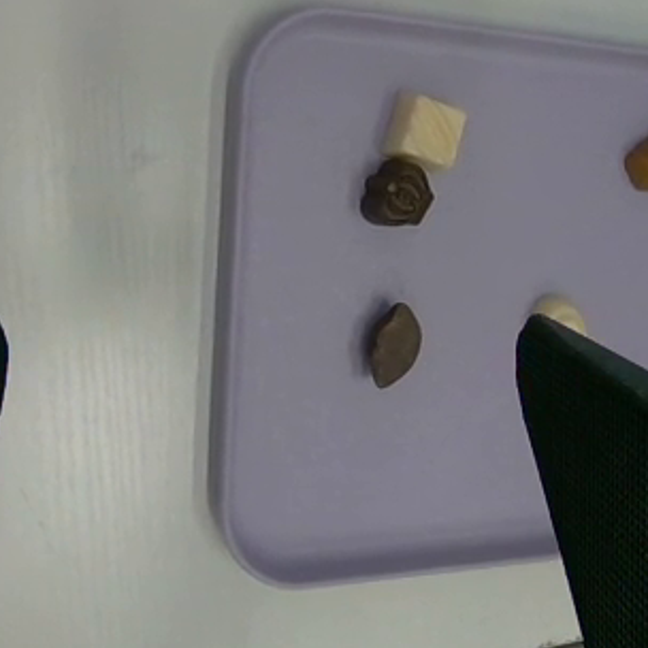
Prompt: Is a right pan the correct fix for the cream square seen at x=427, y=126 being off-centre?
Response: yes

Prompt: If the image were mirrored left to right before planning, on which side, left or right, would the cream square appear?
Response: left

